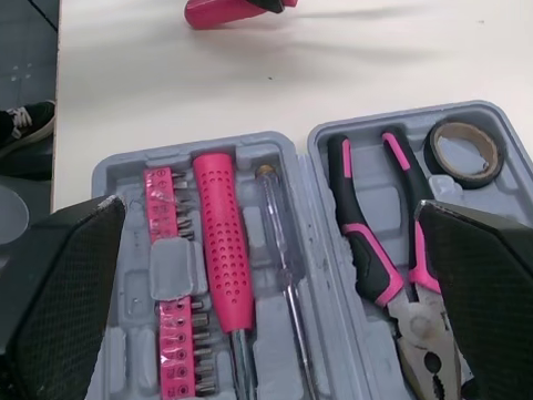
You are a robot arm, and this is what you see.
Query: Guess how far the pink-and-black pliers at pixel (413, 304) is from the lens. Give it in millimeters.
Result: About 205 millimeters from the camera.
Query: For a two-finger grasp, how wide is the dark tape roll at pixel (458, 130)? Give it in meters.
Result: 0.042 meters
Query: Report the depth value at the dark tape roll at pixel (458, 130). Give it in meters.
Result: Around 0.254 meters.
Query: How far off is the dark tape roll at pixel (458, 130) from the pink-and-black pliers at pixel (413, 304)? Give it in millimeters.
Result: 112 millimeters
